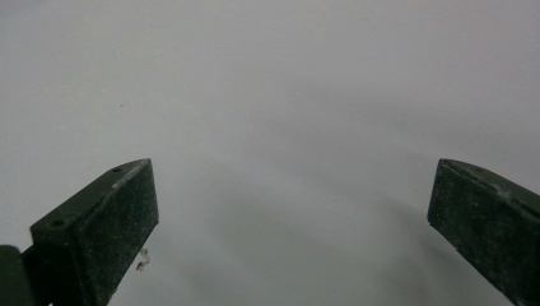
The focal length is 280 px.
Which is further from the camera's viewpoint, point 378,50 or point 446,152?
point 378,50

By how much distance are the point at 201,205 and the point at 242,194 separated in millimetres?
18

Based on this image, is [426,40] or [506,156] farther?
[426,40]

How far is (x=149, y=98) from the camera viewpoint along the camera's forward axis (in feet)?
0.514

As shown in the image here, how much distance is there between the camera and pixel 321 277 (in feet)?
0.332

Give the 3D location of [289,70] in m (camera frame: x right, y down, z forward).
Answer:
(0.011, -0.045, 0.152)

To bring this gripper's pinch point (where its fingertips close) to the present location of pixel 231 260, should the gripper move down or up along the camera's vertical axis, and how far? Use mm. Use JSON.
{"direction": "down", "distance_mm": 36}

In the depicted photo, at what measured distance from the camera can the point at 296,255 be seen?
106mm

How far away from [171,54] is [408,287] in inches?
6.81

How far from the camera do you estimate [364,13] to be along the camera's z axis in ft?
0.549

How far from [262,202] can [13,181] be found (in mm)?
131

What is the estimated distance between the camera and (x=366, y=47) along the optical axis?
0.153 metres

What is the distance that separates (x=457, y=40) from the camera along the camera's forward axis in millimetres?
147

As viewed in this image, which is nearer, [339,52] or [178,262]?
[178,262]

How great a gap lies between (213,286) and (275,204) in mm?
39

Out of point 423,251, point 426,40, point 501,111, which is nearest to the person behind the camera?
point 423,251

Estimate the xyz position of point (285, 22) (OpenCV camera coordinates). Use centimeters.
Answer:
(1.0, -8.2, 17.3)

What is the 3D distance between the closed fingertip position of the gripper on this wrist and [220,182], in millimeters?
34

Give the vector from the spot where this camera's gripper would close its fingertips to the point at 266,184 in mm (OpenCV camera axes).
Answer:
(-10, 7, 9)

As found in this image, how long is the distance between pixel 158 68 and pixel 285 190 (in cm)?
11.3

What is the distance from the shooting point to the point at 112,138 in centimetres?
14.6

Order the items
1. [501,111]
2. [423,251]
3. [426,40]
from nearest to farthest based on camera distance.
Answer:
[423,251] < [501,111] < [426,40]

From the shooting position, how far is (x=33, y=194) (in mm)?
136

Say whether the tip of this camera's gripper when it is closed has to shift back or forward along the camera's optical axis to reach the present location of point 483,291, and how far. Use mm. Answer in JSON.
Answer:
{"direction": "back", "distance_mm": 20}

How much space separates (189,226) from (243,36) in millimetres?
119

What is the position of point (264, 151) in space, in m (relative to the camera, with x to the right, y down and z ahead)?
(-0.002, -0.001, 0.129)

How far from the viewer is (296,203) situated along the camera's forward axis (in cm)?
11.5
